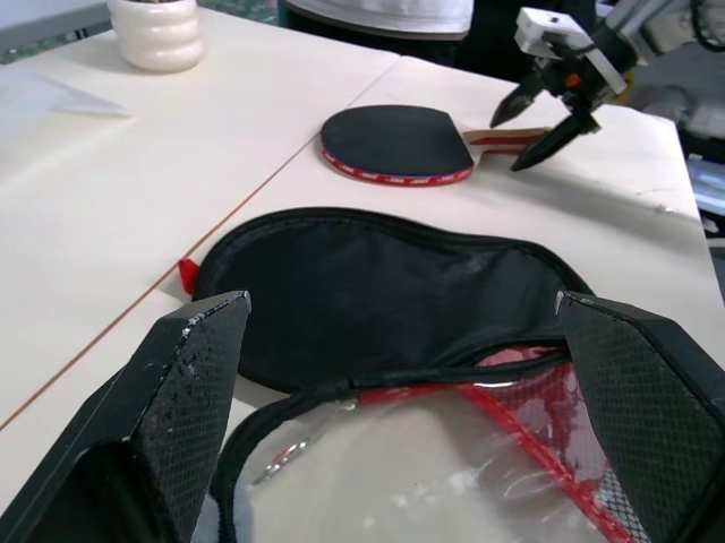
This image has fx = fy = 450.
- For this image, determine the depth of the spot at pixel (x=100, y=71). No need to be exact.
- 54 cm.
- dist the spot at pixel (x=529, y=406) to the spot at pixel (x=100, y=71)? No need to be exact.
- 60 cm.
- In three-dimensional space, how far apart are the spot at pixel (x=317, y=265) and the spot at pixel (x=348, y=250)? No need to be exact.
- 3 cm.
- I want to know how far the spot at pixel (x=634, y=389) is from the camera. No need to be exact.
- 7 cm.
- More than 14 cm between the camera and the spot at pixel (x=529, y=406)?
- Yes.
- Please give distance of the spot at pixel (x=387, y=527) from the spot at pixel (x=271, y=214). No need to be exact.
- 23 cm.
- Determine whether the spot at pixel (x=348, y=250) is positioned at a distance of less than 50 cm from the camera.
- Yes.
